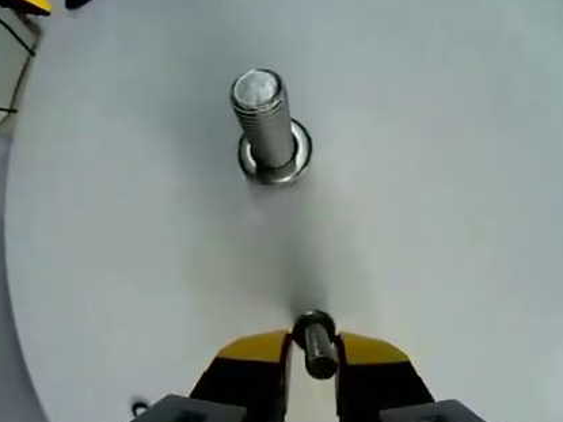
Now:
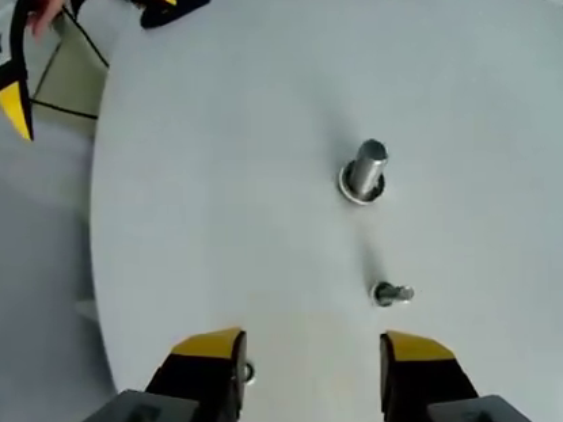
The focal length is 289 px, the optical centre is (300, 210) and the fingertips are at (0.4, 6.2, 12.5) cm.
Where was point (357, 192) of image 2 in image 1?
[269, 168]
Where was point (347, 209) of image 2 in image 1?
[264, 191]
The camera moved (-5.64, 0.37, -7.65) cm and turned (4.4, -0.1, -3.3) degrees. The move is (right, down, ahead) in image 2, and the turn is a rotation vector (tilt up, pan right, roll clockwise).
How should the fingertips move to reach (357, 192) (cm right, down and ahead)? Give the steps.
Match in image 1: (269, 168)
Lens distortion: small
Without the rotation = (269, 168) rotated by (-4.4, 0.1, 3.3) degrees = (272, 189)
Parallax in x = 272 - 357 = -85 px
Pixels from centre = 272 - 300 = -28 px
Depth = (focal length * move right - pixels from centre * move ahead) / parallax = (289 * (-5.64) - (-28) * (-7.65)) / (-85) = (-1629.96 - 214.2) / (-85) = -1844.16 / (-85) = 21.7 cm
Right of the camera = (x - centre x) * depth / focal length = (357 - 300) * 21.7 / 289 = 4.3 cm
Down from the camera = (y - centre y) * depth / focal length = (192 - 210) * 21.7 / 289 = -1.4 cm
From the fingertips = (right, down, depth) - fingertips = (4.3, -1.4, 21.7) - (0.4, 6.2, 12.5) = (3.9, -7.6, 9.2) cm
Would the fingertips close on that exact spot? no
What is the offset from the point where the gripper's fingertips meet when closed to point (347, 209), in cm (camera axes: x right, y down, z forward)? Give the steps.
Match in image 1: (264, 191)
Lens distortion: small
Without the rotation = (264, 191) rotated by (-4.4, 0.1, 3.3) degrees = (265, 211)
Parallax in x = 265 - 347 = -82 px
Pixels from centre = 265 - 300 = -35 px
Depth = (focal length * move right - pixels from centre * move ahead) / parallax = (289 * (-5.64) - (-35) * (-7.65)) / (-82) = (-1629.96 - 267.75) / (-82) = -1897.71 / (-82) = 23.1 cm
Right of the camera = (x - centre x) * depth / focal length = (347 - 300) * 23.1 / 289 = 3.8 cm
Down from the camera = (y - centre y) * depth / focal length = (209 - 210) * 23.1 / 289 = -0.1 cm
From the fingertips = (right, down, depth) - fingertips = (3.8, -0.1, 23.1) - (0.4, 6.2, 12.5) = (3.4, -6.3, 10.6) cm
Would the fingertips close on that exact spot? no
